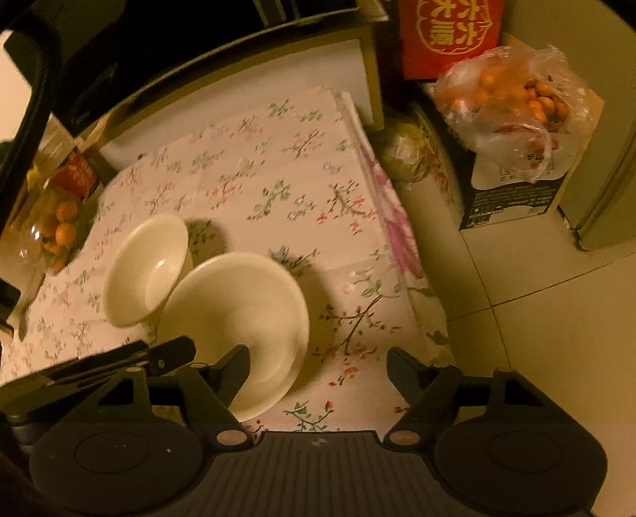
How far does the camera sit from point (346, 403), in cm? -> It's about 18.9 cm away.
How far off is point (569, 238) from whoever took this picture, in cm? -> Close to 49.7 cm.
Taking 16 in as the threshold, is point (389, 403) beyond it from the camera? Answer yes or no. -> no
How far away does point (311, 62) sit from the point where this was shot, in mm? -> I'd say 345 mm.
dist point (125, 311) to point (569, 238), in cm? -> Straight line: 81.9 cm.
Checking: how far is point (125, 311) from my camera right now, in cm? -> It's roughly 24.1 cm from the lens.
